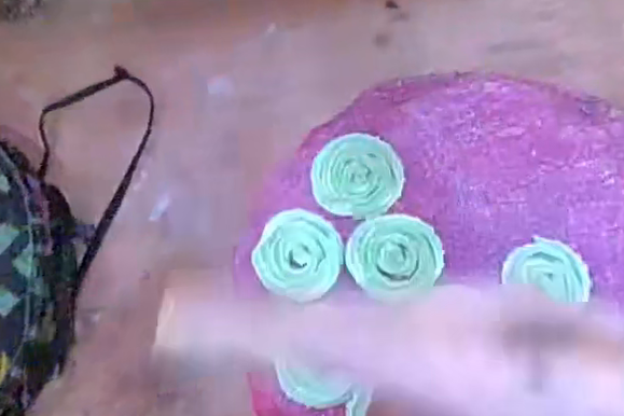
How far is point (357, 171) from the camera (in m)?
0.581
